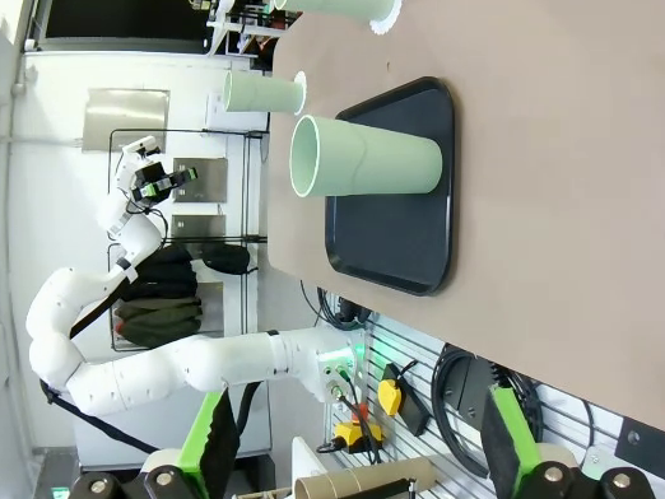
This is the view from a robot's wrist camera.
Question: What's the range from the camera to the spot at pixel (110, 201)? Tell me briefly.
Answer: That's 99.1 centimeters.

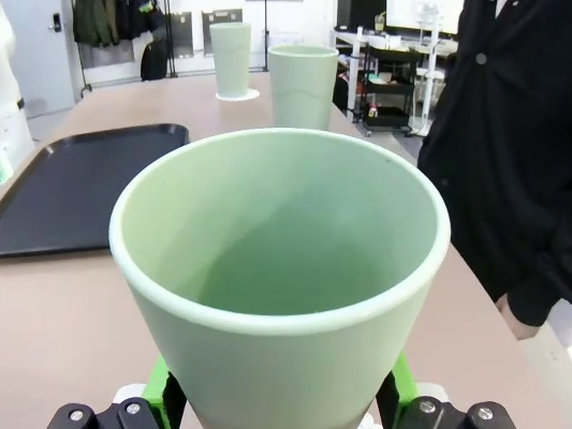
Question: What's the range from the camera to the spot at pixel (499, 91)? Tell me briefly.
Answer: That's 46.4 centimeters.

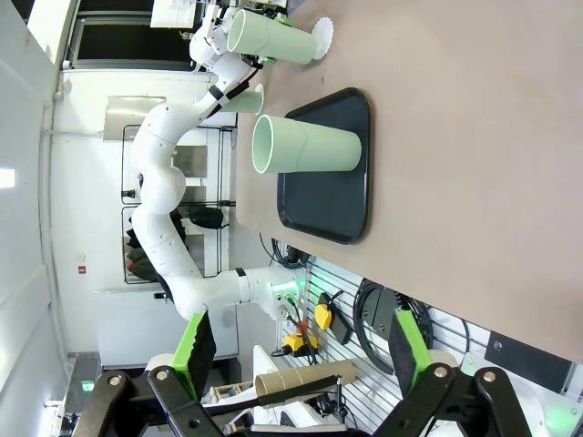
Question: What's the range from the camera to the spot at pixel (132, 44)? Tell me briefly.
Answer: That's 366.9 centimeters.

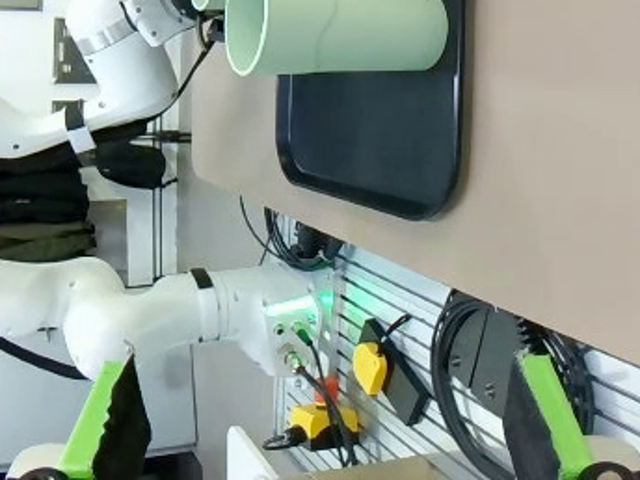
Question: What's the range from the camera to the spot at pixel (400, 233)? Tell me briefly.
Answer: That's 59.1 centimeters.

